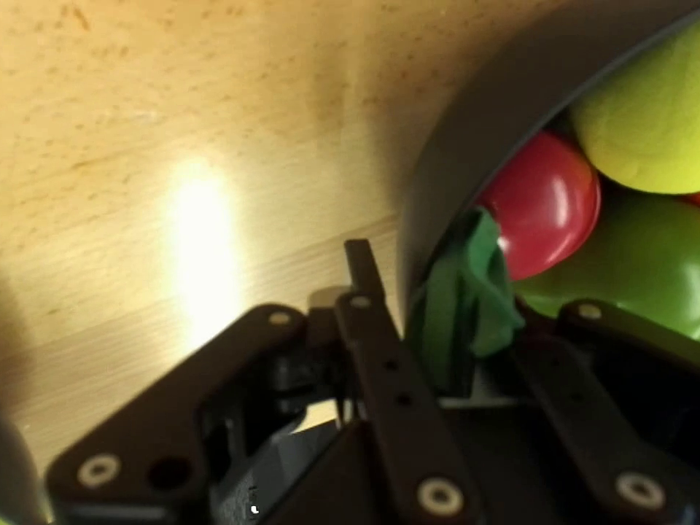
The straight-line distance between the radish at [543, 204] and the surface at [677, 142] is 4 centimeters.
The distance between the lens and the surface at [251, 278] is 21 centimeters.
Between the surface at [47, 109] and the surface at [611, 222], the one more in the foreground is the surface at [47, 109].
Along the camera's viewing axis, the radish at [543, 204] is 16 centimeters out.
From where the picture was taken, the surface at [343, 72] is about 16 centimeters away.
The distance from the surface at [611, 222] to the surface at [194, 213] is 14 centimeters.
